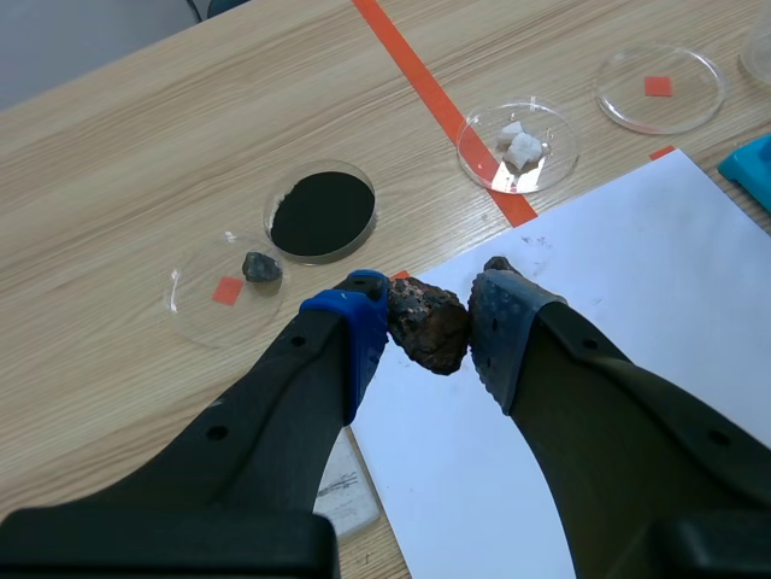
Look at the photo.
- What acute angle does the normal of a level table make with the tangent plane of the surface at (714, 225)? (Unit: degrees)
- about 90 degrees
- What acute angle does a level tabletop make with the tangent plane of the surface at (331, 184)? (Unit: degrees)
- about 1 degree
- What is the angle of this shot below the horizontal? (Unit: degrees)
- about 62 degrees
